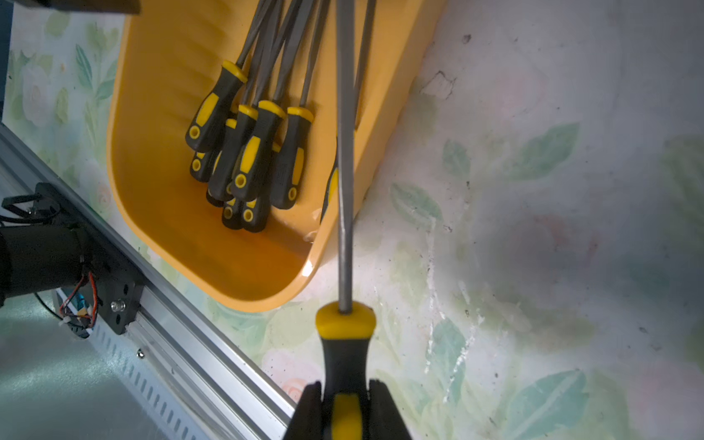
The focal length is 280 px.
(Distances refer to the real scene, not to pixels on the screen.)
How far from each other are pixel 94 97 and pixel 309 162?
256 mm

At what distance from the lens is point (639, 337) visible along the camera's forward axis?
0.141m

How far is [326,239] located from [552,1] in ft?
0.505

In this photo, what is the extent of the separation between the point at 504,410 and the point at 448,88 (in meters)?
0.171

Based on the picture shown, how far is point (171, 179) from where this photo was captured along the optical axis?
20.0 cm

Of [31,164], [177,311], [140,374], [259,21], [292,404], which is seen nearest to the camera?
[259,21]

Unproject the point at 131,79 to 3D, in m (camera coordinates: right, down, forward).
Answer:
(-0.132, -0.078, 0.163)

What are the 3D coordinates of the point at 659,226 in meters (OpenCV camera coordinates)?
(0.139, 0.003, 0.137)

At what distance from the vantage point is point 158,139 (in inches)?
7.38

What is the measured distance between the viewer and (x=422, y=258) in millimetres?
172

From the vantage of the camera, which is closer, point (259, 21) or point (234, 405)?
point (259, 21)

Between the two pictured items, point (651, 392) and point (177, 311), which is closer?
point (651, 392)

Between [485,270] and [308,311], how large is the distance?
0.118m

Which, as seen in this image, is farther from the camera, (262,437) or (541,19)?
(262,437)

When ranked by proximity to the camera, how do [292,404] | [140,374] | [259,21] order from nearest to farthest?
[259,21] → [292,404] → [140,374]

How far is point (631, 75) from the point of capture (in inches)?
5.44

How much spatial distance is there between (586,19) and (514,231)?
9.7 centimetres

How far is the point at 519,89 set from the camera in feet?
0.500

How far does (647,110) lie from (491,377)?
142 millimetres

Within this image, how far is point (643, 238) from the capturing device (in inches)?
5.47

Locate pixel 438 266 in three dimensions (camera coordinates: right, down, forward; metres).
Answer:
(0.051, 0.026, 0.169)

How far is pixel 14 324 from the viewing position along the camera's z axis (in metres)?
0.355

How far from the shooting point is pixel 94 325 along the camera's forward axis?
0.291 metres
